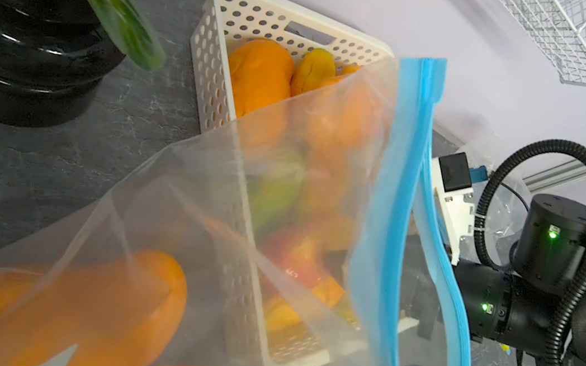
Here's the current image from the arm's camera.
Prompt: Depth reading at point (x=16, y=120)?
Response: It's roughly 13.1 in from the lens.

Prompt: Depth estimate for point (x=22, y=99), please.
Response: I'd estimate 12.0 in.

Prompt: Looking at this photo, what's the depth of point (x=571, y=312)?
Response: About 8.7 in from the camera.

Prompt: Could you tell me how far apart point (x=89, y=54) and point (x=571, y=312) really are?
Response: I'd say 14.2 in.

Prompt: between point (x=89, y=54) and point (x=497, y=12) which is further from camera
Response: Point (x=497, y=12) is the farther one.

